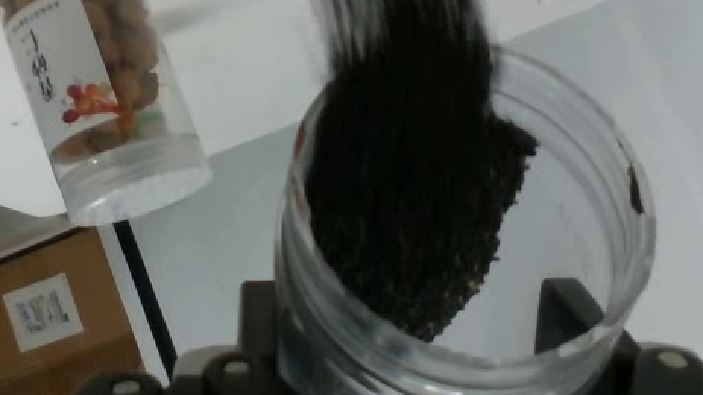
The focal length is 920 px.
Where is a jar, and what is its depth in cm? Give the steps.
Position in the image: (122, 143)
Opposite edges: (26, 91), (159, 44)
Span in the image = √((159 − 26)² + (91 − 44)²) = 141 px
Actual span ≈ 6.0 cm
Depth = focal length × actual span ÷ span in the image = 920 × 6.0 ÷ 141 = 39.1 cm
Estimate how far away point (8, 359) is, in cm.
141.5
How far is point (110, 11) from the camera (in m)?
0.386
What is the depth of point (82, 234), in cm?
141.6
